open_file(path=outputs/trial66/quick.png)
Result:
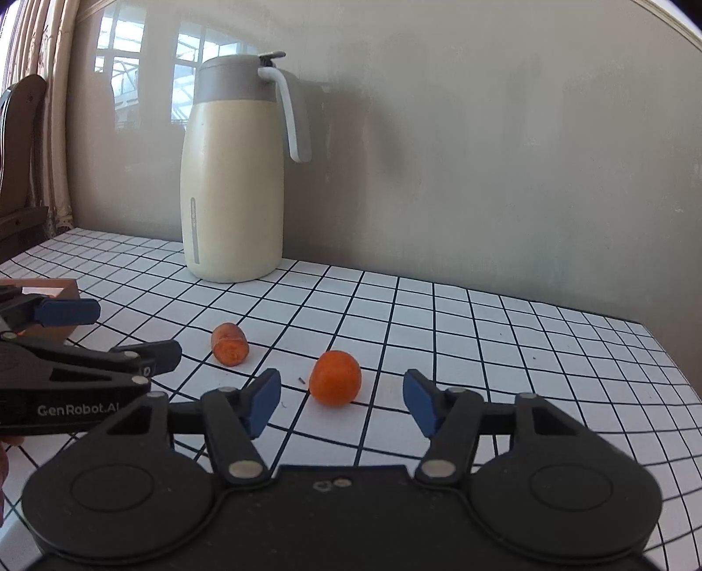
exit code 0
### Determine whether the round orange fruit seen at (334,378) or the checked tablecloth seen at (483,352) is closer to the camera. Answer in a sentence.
Comparing how far the round orange fruit seen at (334,378) and the checked tablecloth seen at (483,352) are from the camera, the nearer is the round orange fruit.

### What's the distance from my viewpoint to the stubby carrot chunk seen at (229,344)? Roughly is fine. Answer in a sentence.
The range from the camera to the stubby carrot chunk seen at (229,344) is 0.25 m.

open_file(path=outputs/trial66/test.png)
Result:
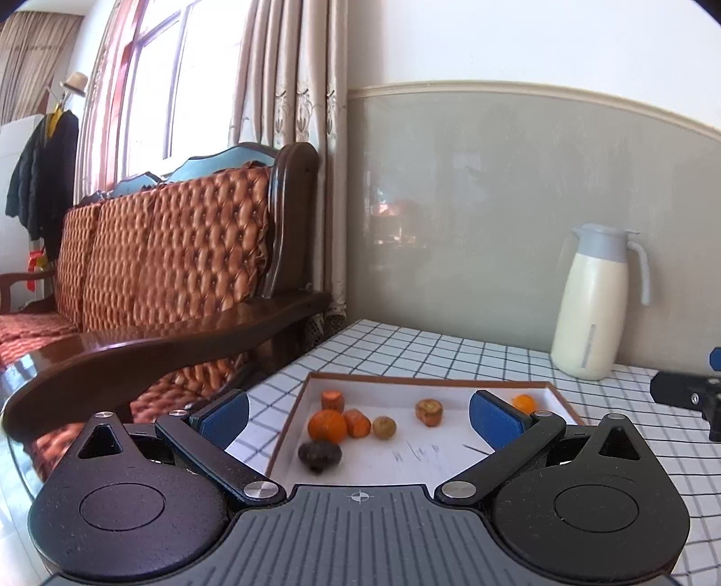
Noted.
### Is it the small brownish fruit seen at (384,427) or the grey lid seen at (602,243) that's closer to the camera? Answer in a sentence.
In the depth comparison of the small brownish fruit seen at (384,427) and the grey lid seen at (602,243), the closer one is the small brownish fruit.

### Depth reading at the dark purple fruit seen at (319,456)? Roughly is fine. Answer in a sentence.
The distance from the camera to the dark purple fruit seen at (319,456) is 0.31 m.

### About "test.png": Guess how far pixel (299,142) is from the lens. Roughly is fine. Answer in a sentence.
The camera sees pixel (299,142) at a depth of 0.66 m.

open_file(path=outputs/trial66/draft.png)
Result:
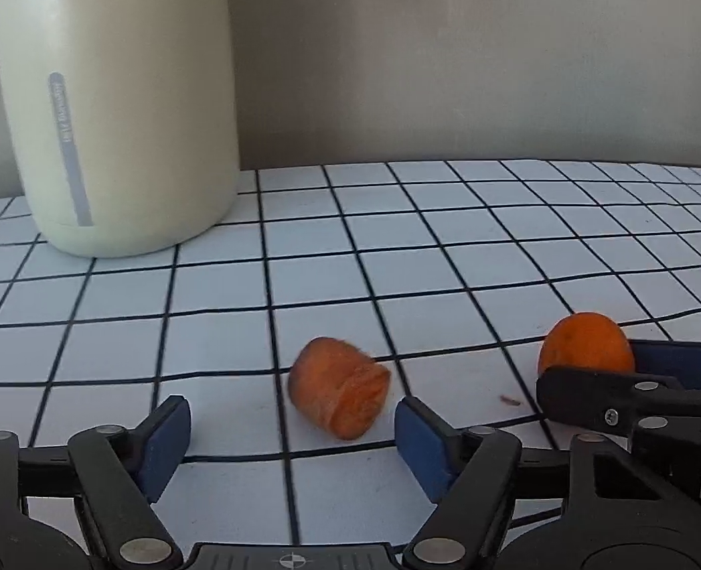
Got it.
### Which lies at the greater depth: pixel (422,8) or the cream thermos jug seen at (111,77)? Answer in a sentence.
Between pixel (422,8) and the cream thermos jug seen at (111,77), the greater distance from the camera belongs to pixel (422,8).

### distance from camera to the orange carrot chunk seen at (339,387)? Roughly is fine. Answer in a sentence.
The z-distance from the camera to the orange carrot chunk seen at (339,387) is 0.16 m.

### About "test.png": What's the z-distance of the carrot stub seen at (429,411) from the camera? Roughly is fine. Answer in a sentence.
Along the camera's viewing axis, the carrot stub seen at (429,411) is 0.39 m out.

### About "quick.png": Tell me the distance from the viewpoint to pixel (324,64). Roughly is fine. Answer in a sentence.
The picture puts pixel (324,64) at a depth of 0.37 m.

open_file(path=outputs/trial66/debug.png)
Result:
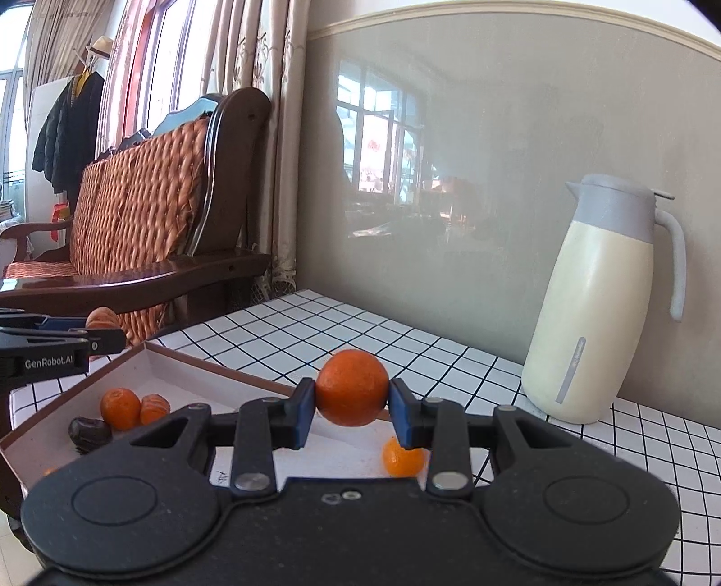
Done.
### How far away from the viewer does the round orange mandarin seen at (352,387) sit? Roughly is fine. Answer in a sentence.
The range from the camera to the round orange mandarin seen at (352,387) is 0.13 m.

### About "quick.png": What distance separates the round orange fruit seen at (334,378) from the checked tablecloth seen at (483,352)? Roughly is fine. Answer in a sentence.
A string stretched from the round orange fruit seen at (334,378) to the checked tablecloth seen at (483,352) would measure 0.17 m.

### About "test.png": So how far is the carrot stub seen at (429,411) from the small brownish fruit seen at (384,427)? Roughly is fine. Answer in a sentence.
The distance from the carrot stub seen at (429,411) to the small brownish fruit seen at (384,427) is 0.06 m.

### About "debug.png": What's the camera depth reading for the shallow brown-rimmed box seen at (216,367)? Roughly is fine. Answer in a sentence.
From the lens, the shallow brown-rimmed box seen at (216,367) is about 0.30 m away.

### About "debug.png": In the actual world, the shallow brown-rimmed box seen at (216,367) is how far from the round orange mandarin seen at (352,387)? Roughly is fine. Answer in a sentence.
From the shallow brown-rimmed box seen at (216,367) to the round orange mandarin seen at (352,387) it is 0.21 m.

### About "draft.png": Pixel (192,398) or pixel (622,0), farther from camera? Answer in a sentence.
Given pixel (192,398) and pixel (622,0), the farther one from the lens is pixel (622,0).

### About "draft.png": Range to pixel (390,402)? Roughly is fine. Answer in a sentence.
Measured from the camera, pixel (390,402) is 0.18 m away.

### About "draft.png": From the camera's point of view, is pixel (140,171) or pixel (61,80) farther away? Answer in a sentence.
Between pixel (61,80) and pixel (140,171), the object deeper in the scene is pixel (140,171).

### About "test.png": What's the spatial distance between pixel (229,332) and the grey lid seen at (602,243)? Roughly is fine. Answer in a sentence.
The segment joining pixel (229,332) and the grey lid seen at (602,243) has a length of 0.63 m.

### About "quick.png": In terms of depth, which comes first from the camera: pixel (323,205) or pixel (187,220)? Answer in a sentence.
Between pixel (187,220) and pixel (323,205), the nearer to the camera turns out to be pixel (187,220).

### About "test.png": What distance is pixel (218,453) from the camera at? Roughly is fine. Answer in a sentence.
Pixel (218,453) is at a depth of 0.07 m.

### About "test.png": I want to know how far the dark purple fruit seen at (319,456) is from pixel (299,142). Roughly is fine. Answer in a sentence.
From the dark purple fruit seen at (319,456) to pixel (299,142) it is 0.63 m.

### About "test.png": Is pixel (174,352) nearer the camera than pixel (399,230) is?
yes

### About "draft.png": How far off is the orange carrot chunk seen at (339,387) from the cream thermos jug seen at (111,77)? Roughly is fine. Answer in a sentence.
The vector from the cream thermos jug seen at (111,77) to the orange carrot chunk seen at (339,387) has a length of 0.17 m.

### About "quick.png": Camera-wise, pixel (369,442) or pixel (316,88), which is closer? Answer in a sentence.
In the depth comparison of pixel (369,442) and pixel (316,88), the closer one is pixel (369,442).

